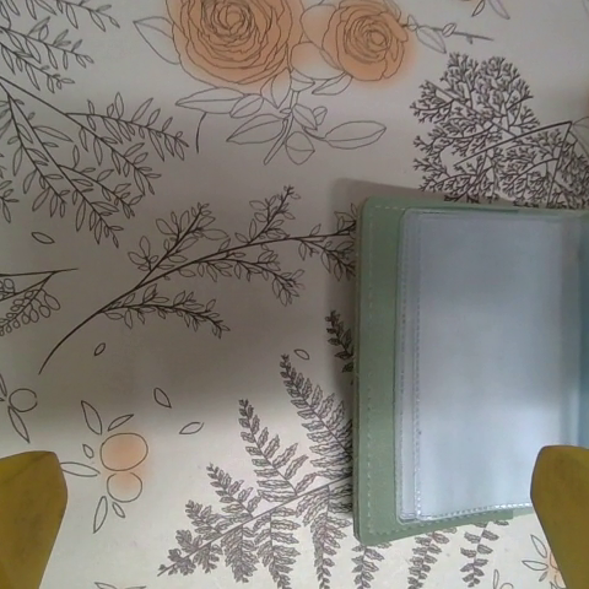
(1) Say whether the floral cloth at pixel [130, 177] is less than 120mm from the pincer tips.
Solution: yes
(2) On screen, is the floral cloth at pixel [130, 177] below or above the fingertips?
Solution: above
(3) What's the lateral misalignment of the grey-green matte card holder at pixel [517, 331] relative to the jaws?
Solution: 76mm right
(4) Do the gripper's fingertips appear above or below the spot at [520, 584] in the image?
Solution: above
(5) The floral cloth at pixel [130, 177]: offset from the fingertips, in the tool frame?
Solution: 47mm left / 43mm up / 66mm forward
